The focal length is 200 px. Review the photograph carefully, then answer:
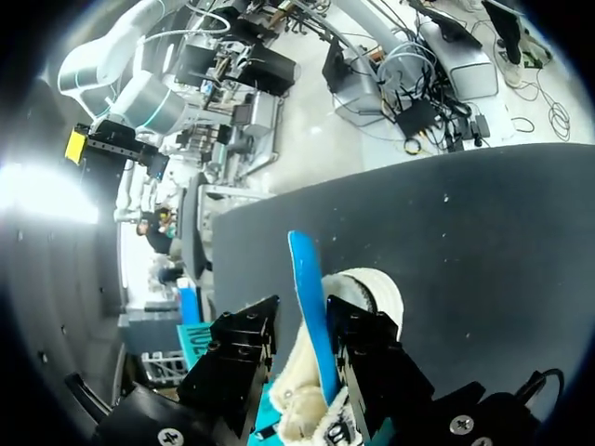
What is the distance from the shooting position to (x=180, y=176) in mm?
3281

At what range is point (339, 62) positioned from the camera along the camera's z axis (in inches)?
25.73

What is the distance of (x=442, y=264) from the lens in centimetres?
12.6

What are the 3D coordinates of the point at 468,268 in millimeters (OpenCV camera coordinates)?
(125, 30, 108)

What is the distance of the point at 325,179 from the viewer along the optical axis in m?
1.221

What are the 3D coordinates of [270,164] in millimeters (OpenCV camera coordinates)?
(-321, -618, 1797)

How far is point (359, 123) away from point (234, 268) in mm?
887

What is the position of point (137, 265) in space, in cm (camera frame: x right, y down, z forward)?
(-420.6, 91.1, 357.4)

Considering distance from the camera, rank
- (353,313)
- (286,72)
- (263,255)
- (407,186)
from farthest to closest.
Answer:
(286,72), (263,255), (407,186), (353,313)

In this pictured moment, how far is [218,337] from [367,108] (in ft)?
3.133

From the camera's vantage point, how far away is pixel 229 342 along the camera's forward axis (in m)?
0.075

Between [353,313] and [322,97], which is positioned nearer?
[353,313]

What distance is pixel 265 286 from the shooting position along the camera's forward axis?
0.333 m

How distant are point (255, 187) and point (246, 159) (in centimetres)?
39.6

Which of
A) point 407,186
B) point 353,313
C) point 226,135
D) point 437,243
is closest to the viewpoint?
point 353,313

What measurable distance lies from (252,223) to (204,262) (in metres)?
0.951

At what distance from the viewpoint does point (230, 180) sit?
2.663m

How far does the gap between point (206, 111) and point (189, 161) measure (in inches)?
76.49

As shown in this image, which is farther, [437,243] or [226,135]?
[226,135]

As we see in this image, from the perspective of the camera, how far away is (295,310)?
26.4 centimetres

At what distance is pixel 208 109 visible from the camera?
5.332 ft

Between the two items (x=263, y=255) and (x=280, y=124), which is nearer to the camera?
(x=263, y=255)

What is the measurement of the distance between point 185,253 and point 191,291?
0.420 meters
